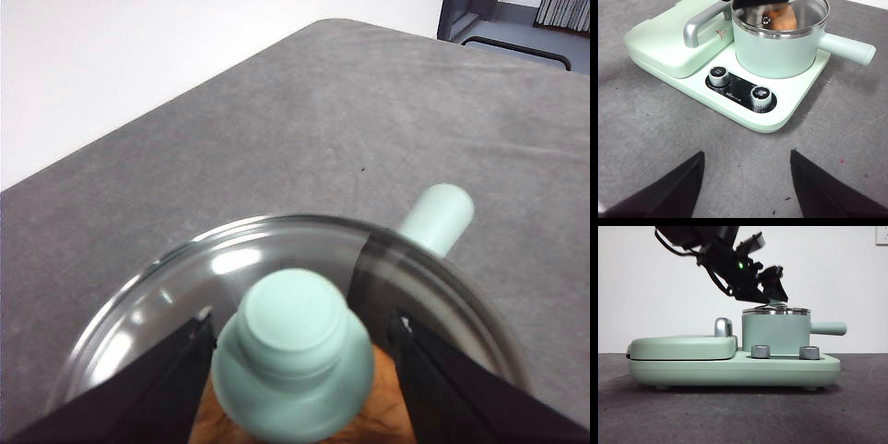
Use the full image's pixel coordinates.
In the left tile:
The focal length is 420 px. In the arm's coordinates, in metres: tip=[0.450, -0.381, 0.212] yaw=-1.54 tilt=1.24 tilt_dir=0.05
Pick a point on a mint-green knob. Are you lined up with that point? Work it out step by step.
Mint-green knob: at (294, 351)
Going straight down, the gripper lands at: (304, 323)
Offset right in the picture: about -0.002 m
Offset up in the picture: about -0.015 m
Picture right, in the arm's axes = (cos(yaw), sin(yaw)) = (cos(-1.54), sin(-1.54)) = (0.031, -1.000)
Picture up, in the arm's axes = (-sin(yaw), cos(yaw)) = (1.000, 0.031)
Move = offset right * picture right + offset up * picture up = -0.002 * (0.031, -1.000) + (-0.015) * (1.000, 0.031) = (-0.015, 0.002) m
Goal = tip + move = (0.450, -0.381) + (-0.015, 0.002) = (0.435, -0.379) m
Length of the move = sqrt((-0.015)^2 + 0.002^2) = 0.015 m
Lined up (within 0.02 m)? 0.015 < 0.02, so yes
